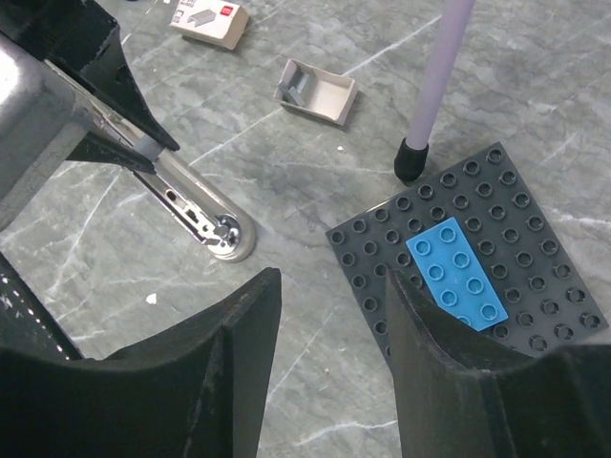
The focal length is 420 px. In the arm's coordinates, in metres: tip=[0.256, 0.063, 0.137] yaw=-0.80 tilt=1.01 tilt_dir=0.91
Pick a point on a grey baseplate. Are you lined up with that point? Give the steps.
Grey baseplate: at (477, 193)
Spot straight below the gripper: (381, 279)
Gap right in the image: about 0.062 m
Gap up in the image: about 0.054 m
Image right, in the arm's axes = (cos(yaw), sin(yaw)) = (cos(-0.80), sin(-0.80)) = (0.697, -0.717)
Image up, in the arm's axes = (-sin(yaw), cos(yaw)) = (0.717, 0.697)
Move = gap right * image right + gap up * image up = 0.062 * (0.697, -0.717) + 0.054 * (0.717, 0.697) = (0.082, -0.007) m
Goal = tip + move = (0.256, 0.063) + (0.082, -0.007) = (0.338, 0.056) m
Length of the move = sqrt(0.082^2 + (-0.007)^2) = 0.082 m
Lined up (within 0.02 m)? 0.082 >= 0.02, so no
